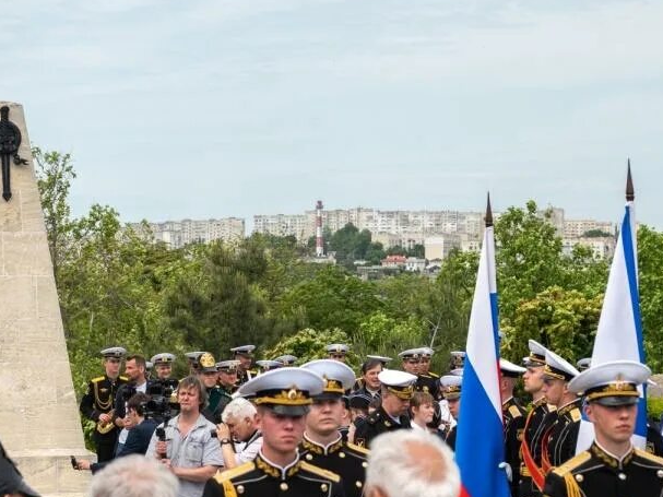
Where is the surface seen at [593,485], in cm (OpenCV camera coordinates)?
(117, 106, 968)

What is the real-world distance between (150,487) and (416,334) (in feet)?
153

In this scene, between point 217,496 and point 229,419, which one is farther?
point 229,419

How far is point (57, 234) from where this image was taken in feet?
125

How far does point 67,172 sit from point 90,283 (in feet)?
6.89

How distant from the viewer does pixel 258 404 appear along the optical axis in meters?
9.47

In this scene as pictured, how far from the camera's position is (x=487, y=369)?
35.4ft

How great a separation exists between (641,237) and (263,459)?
5154 cm

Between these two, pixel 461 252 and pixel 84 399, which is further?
pixel 461 252

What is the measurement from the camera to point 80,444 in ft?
68.1

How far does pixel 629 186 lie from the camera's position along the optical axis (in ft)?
41.3

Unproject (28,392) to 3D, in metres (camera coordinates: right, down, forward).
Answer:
(-2.92, 1.39, 20.54)

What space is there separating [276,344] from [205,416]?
84.0 feet

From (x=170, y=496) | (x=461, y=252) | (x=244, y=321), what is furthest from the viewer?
(x=461, y=252)

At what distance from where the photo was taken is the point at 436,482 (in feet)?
23.1

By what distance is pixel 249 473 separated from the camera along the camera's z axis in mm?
9104

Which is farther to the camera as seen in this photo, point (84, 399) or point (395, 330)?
point (395, 330)

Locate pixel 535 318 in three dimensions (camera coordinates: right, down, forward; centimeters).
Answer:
(417, 143, 4401)

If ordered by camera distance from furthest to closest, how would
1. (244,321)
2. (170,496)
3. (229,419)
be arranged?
(244,321) → (229,419) → (170,496)

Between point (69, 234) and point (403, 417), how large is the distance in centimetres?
2089

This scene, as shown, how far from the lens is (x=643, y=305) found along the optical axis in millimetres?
52431

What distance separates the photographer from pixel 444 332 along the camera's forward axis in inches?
2149

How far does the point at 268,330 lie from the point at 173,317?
6.62 ft
